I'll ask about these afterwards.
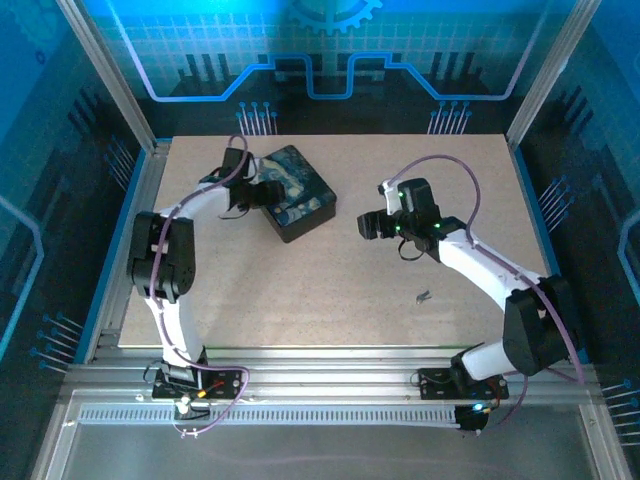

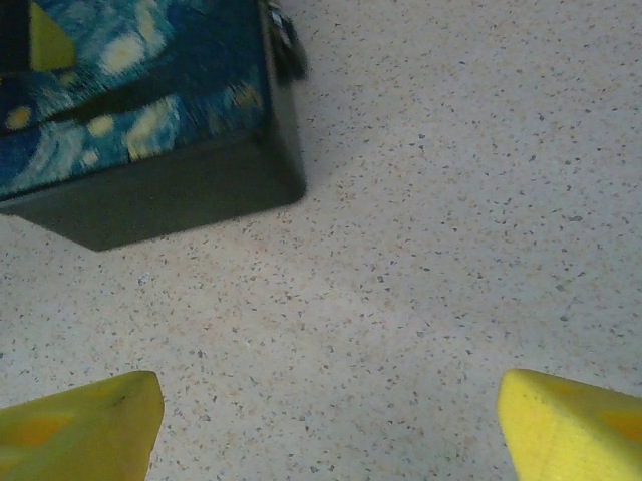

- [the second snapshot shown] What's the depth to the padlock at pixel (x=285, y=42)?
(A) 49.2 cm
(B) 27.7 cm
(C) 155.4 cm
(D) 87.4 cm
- B
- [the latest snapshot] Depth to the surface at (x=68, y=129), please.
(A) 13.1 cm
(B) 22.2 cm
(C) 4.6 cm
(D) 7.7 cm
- B
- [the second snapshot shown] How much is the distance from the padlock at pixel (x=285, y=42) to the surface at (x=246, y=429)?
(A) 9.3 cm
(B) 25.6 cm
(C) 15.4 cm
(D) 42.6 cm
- B
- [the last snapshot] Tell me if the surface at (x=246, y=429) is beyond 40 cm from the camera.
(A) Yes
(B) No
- B
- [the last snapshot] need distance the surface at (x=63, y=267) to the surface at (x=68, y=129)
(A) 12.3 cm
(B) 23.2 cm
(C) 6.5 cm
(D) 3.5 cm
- A
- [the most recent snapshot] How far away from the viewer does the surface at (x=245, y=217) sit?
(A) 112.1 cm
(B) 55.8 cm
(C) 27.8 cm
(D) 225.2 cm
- C
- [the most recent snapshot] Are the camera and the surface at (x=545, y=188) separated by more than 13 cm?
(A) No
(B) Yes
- B
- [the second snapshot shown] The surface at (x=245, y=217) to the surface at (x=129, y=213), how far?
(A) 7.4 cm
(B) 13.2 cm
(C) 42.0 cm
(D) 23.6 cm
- A
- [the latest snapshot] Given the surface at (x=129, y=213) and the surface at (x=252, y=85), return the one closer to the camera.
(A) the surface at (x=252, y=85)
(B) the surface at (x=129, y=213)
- A
